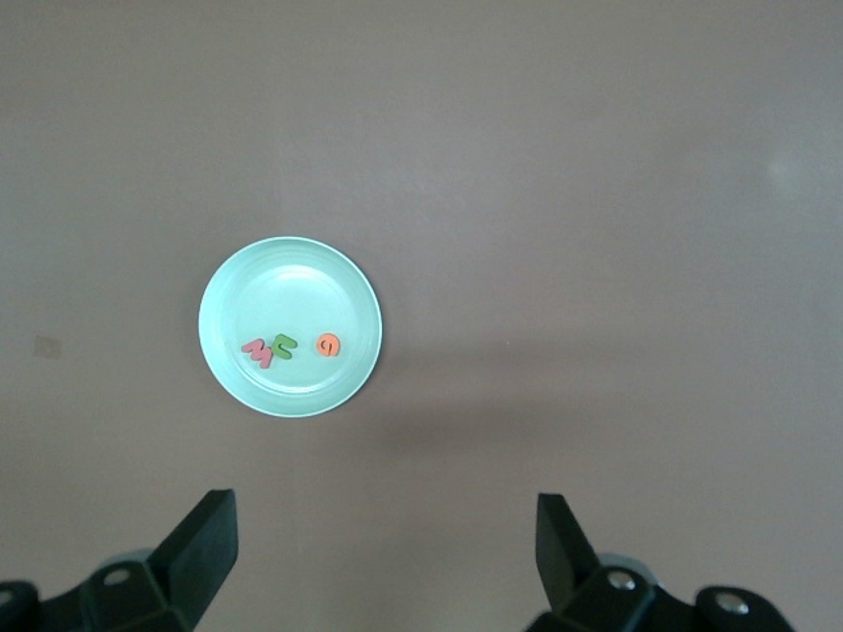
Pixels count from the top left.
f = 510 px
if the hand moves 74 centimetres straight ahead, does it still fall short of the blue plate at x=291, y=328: no
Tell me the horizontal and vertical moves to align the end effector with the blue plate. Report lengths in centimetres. 13.5 centimetres to the left and 0.0 centimetres up
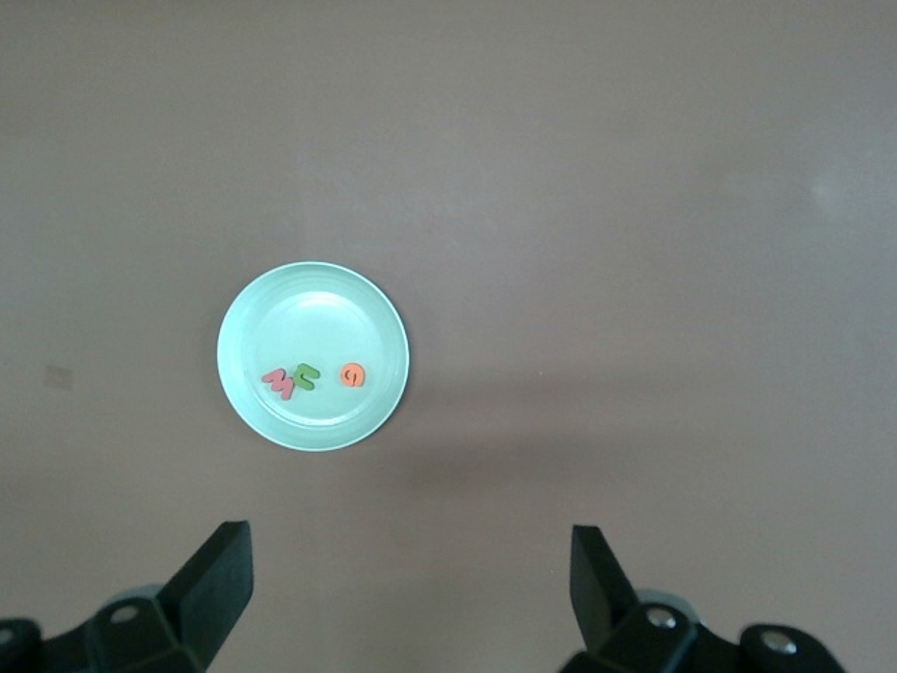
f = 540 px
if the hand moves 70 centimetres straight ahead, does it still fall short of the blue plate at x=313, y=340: no
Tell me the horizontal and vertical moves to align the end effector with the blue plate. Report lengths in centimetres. 13.4 centimetres to the left and 1.0 centimetres up
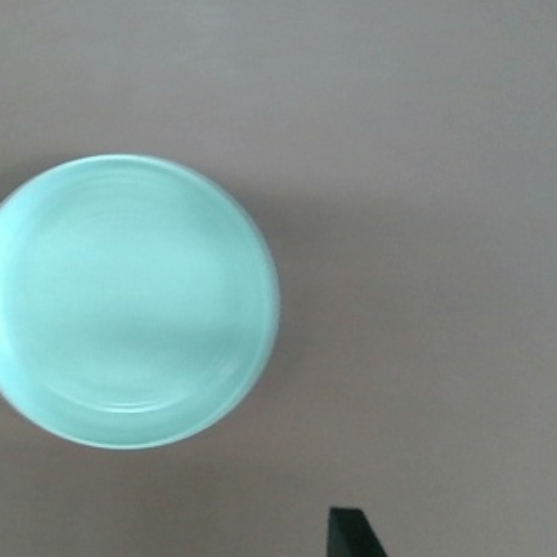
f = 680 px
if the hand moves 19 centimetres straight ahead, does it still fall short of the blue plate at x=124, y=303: yes
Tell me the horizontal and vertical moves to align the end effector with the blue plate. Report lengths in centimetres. 2.4 centimetres to the left and 0.7 centimetres up
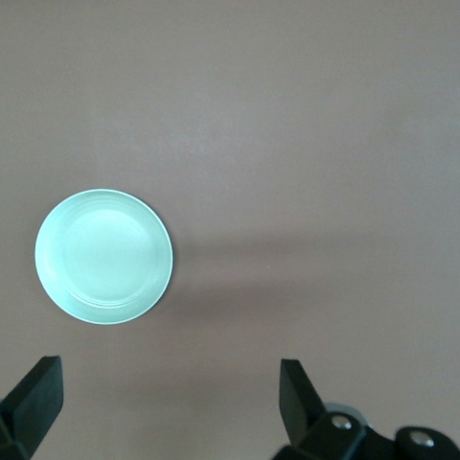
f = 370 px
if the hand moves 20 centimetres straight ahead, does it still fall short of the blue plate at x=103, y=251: yes
